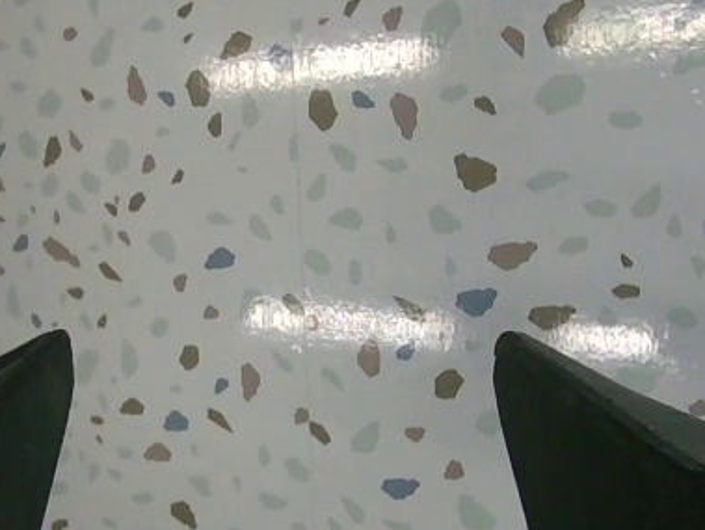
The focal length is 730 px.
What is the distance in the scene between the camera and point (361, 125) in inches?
13.23

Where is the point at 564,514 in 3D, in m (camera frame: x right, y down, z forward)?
(0.032, 0.038, 0.114)

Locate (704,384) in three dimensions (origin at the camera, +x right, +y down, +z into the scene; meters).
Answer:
(0.137, 0.047, 0.299)

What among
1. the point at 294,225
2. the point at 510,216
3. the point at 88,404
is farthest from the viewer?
the point at 88,404

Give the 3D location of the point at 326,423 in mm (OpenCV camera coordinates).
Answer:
(-14, 80, 371)

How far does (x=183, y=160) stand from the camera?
1.242ft

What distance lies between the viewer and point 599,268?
0.307 meters

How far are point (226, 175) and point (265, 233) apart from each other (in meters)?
0.036

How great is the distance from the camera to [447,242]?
33.0cm

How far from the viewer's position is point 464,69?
31.4 cm

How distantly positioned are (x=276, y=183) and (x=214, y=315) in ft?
0.267

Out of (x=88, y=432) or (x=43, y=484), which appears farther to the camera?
(x=88, y=432)

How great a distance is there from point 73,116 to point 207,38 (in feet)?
0.330

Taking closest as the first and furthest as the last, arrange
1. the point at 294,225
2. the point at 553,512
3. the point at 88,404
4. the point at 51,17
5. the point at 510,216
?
1. the point at 553,512
2. the point at 510,216
3. the point at 294,225
4. the point at 51,17
5. the point at 88,404

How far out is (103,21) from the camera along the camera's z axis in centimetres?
38.4

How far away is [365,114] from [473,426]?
0.151 m

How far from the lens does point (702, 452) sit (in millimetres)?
87

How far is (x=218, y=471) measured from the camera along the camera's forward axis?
1.328 feet

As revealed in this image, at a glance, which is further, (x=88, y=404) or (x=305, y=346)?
(x=88, y=404)

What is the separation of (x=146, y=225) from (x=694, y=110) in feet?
0.882

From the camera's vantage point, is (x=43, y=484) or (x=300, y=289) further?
(x=300, y=289)

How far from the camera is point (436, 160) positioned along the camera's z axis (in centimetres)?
32.5

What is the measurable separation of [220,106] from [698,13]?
0.695 feet
